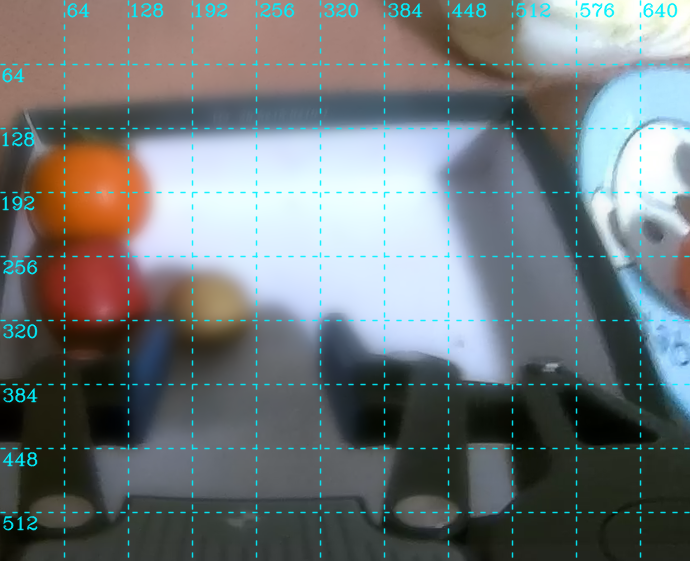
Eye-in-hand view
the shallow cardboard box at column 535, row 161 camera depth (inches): 8
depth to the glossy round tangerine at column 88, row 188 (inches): 6
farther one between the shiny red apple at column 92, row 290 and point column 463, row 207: point column 463, row 207
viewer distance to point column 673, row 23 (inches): 10
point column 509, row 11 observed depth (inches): 9
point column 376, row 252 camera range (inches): 8
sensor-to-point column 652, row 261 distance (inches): 9
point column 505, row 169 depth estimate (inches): 8
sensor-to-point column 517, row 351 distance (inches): 7
